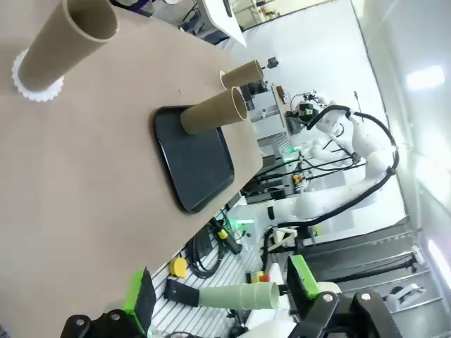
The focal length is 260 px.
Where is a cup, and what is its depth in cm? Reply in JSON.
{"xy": [223, 109], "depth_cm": 58.4}
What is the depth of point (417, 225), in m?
3.52
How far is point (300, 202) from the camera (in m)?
0.96
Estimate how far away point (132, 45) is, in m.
0.52
